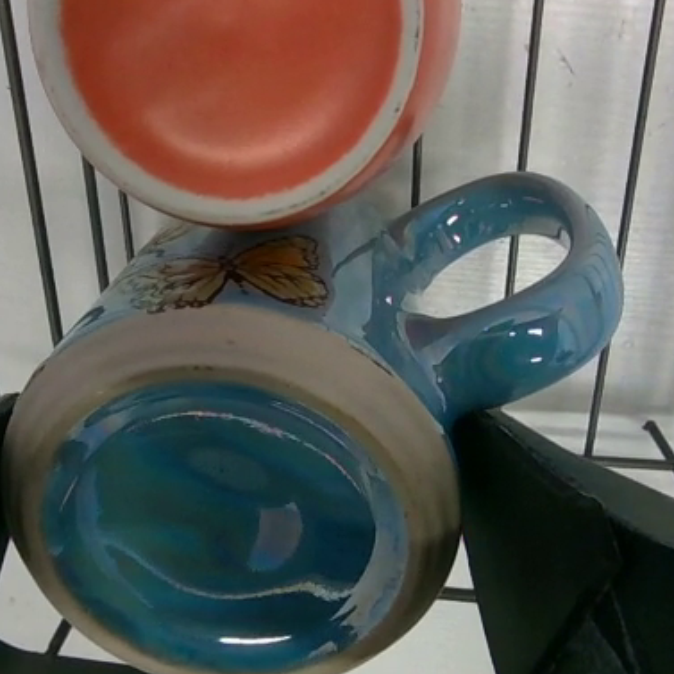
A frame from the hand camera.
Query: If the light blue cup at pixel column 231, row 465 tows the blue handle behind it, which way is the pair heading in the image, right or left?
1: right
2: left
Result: 2
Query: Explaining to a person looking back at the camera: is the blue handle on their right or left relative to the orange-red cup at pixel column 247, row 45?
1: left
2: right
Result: 1
